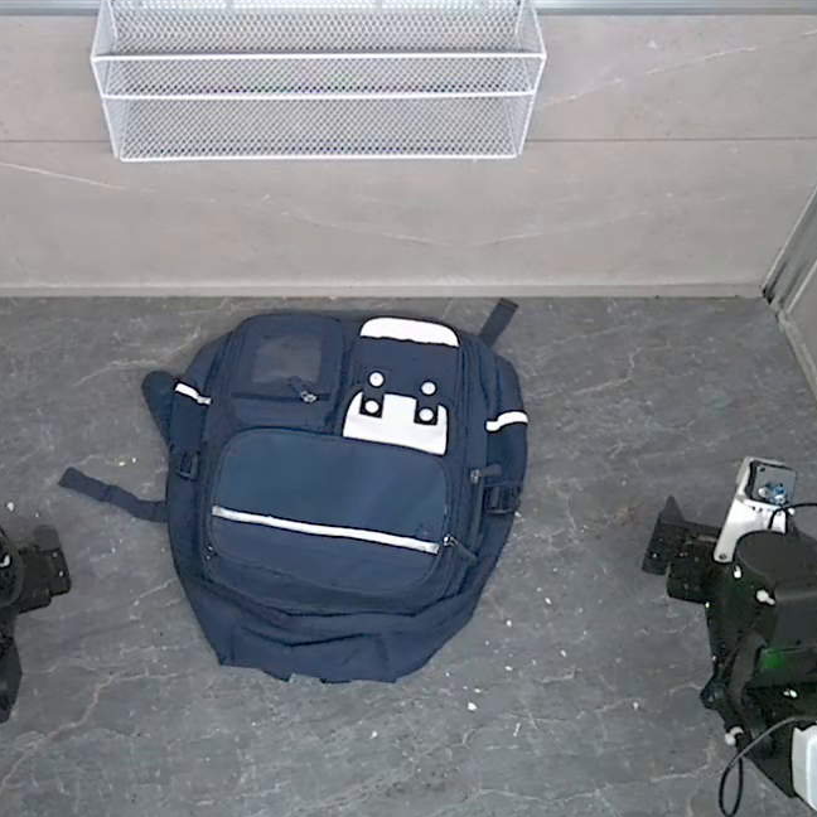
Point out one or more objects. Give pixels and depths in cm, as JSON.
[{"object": "navy blue student backpack", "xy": [339, 494], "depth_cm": 94.0}, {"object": "white wire mesh basket", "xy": [417, 86], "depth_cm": 89.7}]
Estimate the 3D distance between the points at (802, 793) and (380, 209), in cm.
77.6
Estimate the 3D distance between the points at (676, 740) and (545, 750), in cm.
12.5
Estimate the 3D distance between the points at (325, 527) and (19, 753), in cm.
35.6
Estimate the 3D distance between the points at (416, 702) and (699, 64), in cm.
75.1
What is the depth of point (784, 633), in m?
0.654
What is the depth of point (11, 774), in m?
0.847
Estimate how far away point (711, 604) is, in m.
0.753
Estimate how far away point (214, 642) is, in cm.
90.3
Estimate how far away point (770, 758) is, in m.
0.641
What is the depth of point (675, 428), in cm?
110.2
